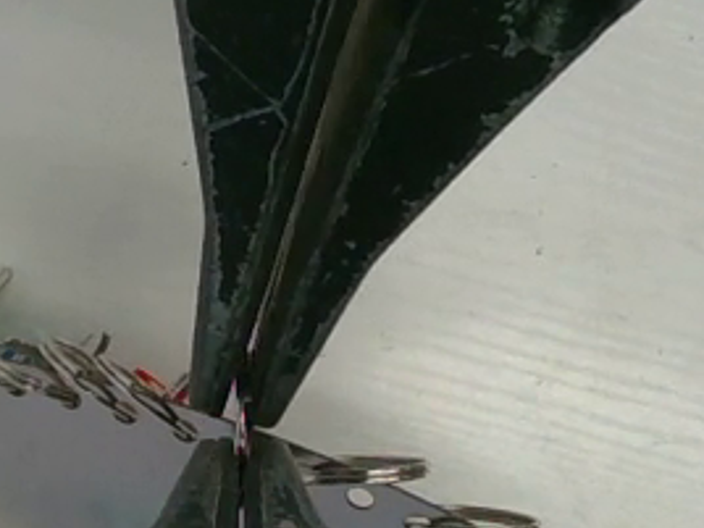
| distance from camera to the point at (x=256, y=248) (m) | 0.114 |
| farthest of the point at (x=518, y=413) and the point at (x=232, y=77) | point at (x=518, y=413) |
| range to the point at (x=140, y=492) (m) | 0.159 |
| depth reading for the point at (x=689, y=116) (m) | 0.270 |
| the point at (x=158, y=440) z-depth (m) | 0.153 |
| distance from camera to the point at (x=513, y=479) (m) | 0.240 |
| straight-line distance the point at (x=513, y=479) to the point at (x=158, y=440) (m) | 0.112 |
